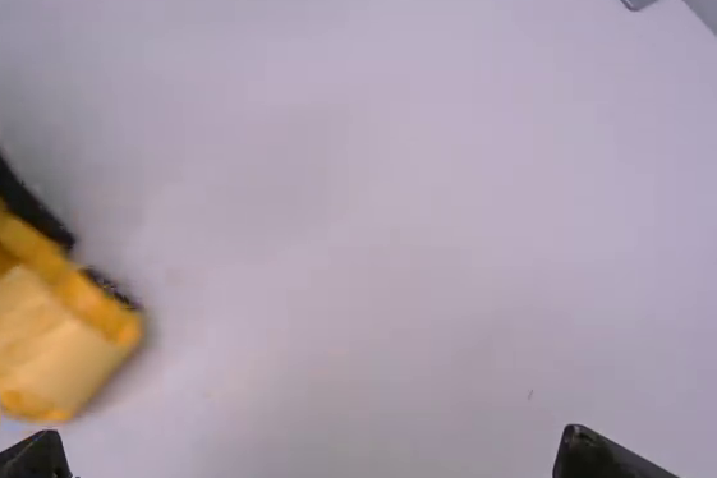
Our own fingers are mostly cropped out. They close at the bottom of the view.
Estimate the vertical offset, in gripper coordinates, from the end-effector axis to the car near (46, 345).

down 3.3cm

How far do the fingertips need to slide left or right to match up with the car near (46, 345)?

left 9.9cm

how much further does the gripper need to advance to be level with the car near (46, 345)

8.5cm

